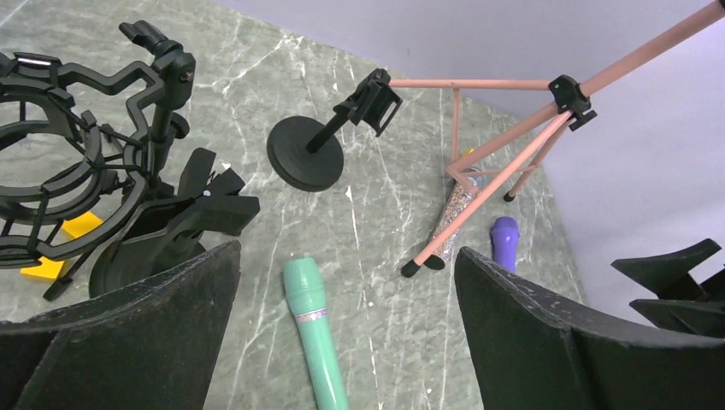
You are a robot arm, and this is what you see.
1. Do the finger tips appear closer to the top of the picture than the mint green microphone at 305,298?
Yes.
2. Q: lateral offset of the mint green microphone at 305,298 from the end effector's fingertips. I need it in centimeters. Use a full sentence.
Measured sideways from the fingers, the position of the mint green microphone at 305,298 is 5.7 centimeters to the left.
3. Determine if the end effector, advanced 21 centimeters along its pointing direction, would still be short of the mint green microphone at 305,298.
no
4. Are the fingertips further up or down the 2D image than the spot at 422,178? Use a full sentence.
In the 2D image, the fingertips appear further down.
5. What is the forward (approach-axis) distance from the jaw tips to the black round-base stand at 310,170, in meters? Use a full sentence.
Along the gripper's pointing direction, the black round-base stand at 310,170 lies ahead of the fingertips by 0.278 meters.
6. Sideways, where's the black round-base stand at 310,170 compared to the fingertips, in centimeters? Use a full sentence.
Centering the tool tip on the black round-base stand at 310,170 calls for a sideways translation of 6.6 centimeters to the left.
